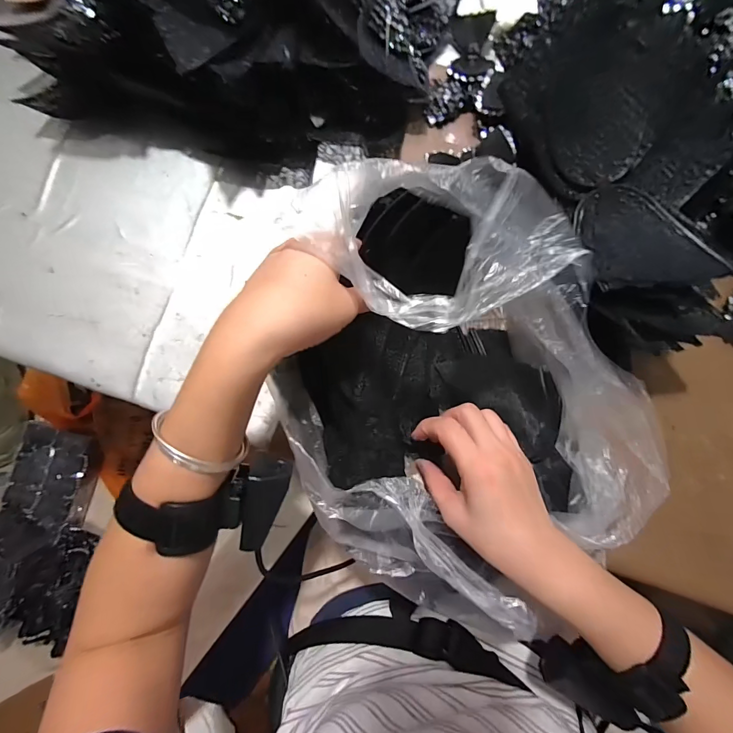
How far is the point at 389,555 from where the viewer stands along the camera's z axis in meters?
0.298

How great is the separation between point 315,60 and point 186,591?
18.18 inches

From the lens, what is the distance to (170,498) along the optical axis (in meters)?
0.229

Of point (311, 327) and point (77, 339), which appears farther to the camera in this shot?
point (77, 339)

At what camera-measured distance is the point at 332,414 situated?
292 mm

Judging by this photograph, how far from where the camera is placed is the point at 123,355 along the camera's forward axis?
370 mm

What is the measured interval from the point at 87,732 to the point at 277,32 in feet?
1.672

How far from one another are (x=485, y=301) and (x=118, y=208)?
1.292 feet

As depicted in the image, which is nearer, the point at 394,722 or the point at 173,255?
the point at 394,722

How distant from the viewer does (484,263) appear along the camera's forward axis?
0.231m

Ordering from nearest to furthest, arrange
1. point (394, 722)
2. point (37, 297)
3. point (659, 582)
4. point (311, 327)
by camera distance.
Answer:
1. point (311, 327)
2. point (394, 722)
3. point (659, 582)
4. point (37, 297)

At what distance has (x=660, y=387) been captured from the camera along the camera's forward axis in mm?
375

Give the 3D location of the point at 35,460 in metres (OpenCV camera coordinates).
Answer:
(-0.851, 0.243, 0.970)

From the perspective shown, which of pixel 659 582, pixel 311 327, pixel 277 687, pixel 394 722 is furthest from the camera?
pixel 277 687

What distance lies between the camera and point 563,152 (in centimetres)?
31.3

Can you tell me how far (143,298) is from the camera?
382 mm

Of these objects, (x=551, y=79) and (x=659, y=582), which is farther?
(x=659, y=582)

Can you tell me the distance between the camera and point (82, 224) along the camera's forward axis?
0.395m

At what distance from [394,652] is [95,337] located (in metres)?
0.419

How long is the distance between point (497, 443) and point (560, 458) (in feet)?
0.311

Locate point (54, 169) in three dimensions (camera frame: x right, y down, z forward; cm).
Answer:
(-33.4, -21.1, 40.4)

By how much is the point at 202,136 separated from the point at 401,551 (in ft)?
1.476

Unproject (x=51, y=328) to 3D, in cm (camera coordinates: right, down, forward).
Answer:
(-31.3, -3.8, 37.5)
